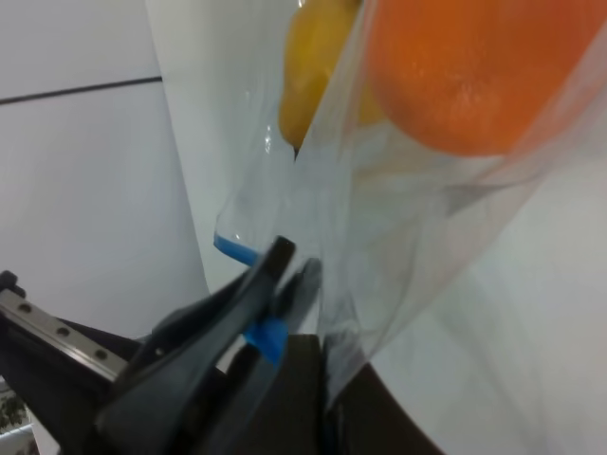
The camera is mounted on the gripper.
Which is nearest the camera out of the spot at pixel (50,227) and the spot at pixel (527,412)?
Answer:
the spot at pixel (527,412)
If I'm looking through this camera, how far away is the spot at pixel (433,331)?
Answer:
14.3 inches
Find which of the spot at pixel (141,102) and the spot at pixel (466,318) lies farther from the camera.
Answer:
the spot at pixel (141,102)
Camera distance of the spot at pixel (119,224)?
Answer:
34.5 inches
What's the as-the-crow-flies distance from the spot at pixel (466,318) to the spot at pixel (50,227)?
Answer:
26.7 inches
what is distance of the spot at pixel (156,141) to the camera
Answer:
34.0 inches
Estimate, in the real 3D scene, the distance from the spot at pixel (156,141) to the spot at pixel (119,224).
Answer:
5.4 inches
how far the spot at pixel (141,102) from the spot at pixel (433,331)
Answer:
24.5 inches
